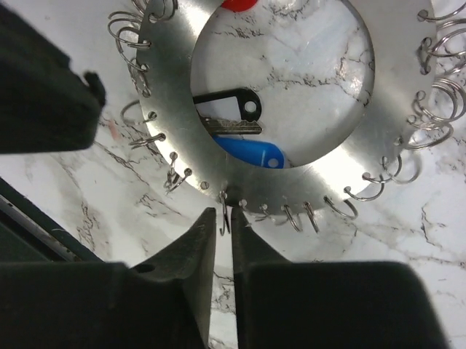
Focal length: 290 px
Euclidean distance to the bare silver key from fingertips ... 4.7 cm.
